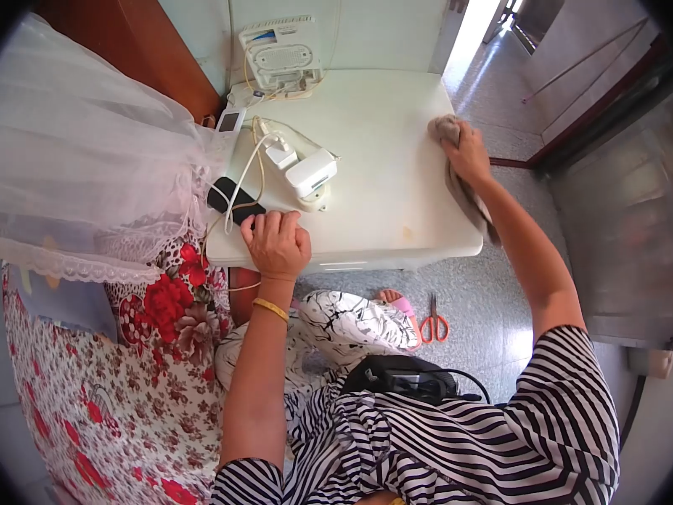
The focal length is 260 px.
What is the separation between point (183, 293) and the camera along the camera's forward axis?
0.39 meters

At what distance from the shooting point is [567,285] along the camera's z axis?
0.23m

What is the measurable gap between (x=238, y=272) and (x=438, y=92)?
0.62 m

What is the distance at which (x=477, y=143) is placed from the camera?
0.35m

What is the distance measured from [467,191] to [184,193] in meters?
0.46

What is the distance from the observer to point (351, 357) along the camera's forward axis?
49.1 centimetres

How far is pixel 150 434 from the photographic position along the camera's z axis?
1.151ft

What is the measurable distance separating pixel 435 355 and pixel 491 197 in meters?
0.67

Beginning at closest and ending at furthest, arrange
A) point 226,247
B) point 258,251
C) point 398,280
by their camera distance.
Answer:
point 258,251, point 226,247, point 398,280

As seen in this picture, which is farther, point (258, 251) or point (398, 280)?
point (398, 280)

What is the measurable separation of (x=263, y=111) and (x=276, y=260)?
29.8 centimetres

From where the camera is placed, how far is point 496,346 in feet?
2.62

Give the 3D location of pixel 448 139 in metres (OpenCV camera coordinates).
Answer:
(0.194, -0.197, 0.388)

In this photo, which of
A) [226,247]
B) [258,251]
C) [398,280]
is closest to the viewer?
[258,251]

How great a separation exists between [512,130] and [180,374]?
1.51 m

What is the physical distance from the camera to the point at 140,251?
0.39 meters

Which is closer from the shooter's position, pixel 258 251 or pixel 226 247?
pixel 258 251

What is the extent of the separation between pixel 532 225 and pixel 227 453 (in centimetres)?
45.8

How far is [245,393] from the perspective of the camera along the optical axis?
0.24m

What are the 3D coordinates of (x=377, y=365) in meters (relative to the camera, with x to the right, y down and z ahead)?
(0.067, 0.186, 0.391)

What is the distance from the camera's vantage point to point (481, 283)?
2.781 feet

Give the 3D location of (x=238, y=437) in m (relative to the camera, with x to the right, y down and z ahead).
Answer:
(-0.101, 0.189, 0.201)
